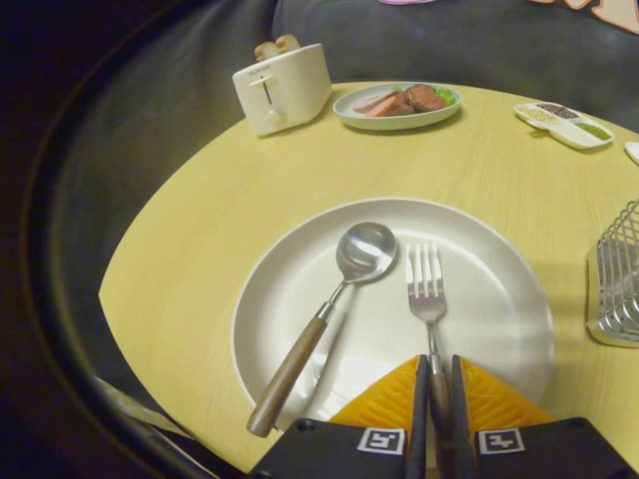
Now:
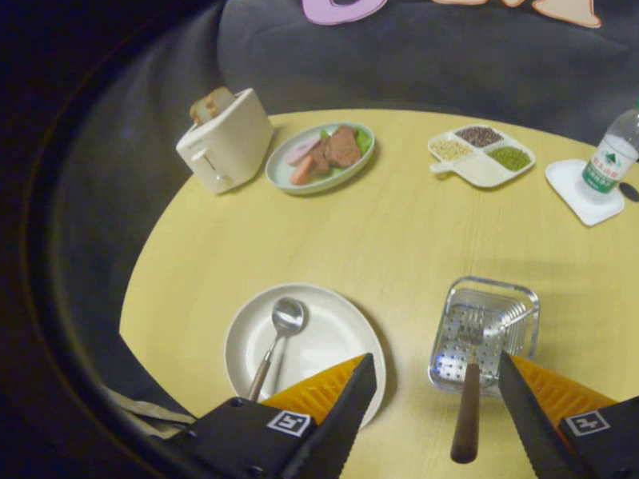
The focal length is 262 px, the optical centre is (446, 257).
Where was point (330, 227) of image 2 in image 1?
[421, 161]
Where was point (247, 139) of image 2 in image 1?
[311, 80]
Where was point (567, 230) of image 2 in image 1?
out of view
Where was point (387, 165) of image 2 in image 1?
[473, 120]
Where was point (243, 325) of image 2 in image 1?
[282, 261]
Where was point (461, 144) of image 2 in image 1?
[546, 113]
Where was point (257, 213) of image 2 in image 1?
[316, 149]
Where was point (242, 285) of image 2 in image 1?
[285, 218]
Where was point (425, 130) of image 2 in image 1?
[501, 101]
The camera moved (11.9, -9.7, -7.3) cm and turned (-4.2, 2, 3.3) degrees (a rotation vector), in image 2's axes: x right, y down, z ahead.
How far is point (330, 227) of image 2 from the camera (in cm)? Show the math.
Match in image 1: (421, 161)
Lens distortion: too large to triangulate
Depth by eye: about 34.8 cm
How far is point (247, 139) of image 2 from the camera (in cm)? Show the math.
Match in image 1: (311, 80)
Lens distortion: too large to triangulate
Depth by eye: about 34.2 cm
